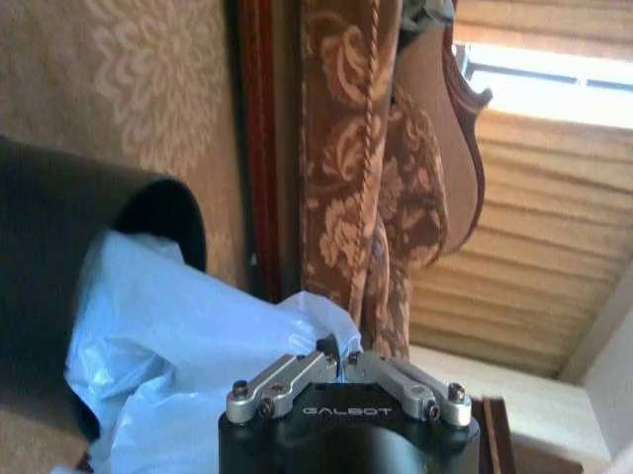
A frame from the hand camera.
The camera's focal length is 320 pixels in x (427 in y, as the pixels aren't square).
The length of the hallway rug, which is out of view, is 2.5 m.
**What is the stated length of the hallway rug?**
2.5 m

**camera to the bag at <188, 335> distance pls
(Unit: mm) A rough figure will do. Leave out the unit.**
227

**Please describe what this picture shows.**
A robotic gripper holds a pale blue plastic bag that extends from a dark cylindrical bin, with a brown floral-patterned sofa and tan curtains in the background of the sideways view.

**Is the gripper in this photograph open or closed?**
The gripper appears to be closed.

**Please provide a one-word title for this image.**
Housekeeping

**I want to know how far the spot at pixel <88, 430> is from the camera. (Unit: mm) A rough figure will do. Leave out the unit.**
285

